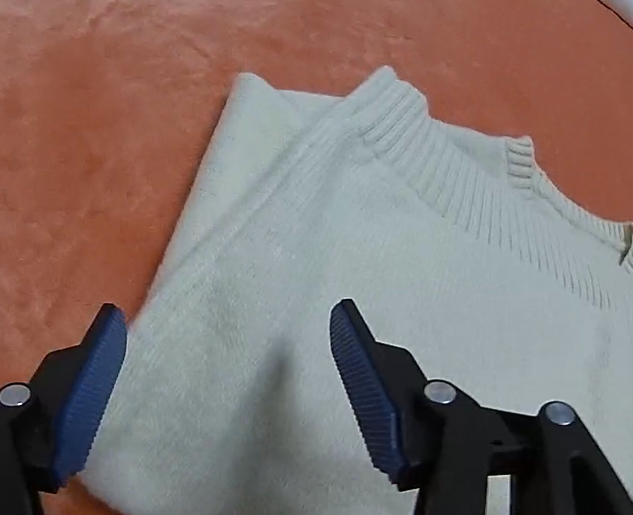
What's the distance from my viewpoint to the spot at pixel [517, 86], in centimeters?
37.2 cm
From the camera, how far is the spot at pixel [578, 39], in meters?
0.531 m
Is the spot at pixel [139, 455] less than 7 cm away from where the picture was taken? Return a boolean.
false
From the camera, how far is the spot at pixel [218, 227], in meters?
0.163 m
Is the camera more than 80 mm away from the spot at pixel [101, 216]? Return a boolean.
true
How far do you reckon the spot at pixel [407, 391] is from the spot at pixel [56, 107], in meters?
0.219 m
